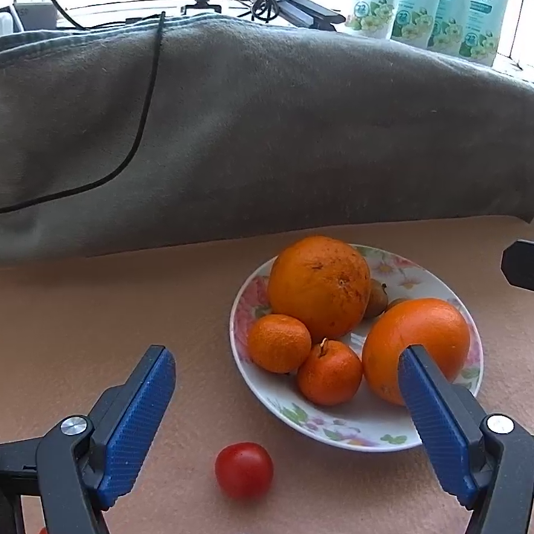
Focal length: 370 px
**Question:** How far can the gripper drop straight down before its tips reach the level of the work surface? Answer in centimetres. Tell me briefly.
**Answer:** The drop is 10.7 cm.

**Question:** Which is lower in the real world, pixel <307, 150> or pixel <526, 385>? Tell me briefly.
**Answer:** It's pixel <526, 385>.

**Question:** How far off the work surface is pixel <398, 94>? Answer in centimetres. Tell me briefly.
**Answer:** It's 14.6 cm up.

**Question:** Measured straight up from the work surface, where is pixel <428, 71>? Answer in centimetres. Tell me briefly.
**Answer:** It's 16.9 cm up.

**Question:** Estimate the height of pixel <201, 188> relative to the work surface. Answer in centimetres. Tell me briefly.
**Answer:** Its height is 7.4 cm.

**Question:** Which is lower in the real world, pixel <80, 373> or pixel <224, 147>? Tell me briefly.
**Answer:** It's pixel <80, 373>.

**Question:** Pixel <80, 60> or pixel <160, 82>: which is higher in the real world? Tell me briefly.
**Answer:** It's pixel <80, 60>.

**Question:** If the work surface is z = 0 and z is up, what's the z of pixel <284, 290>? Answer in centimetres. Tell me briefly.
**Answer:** Its height is 4.7 cm.

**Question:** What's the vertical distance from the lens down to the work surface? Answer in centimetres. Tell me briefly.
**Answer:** It's 21.8 cm up.

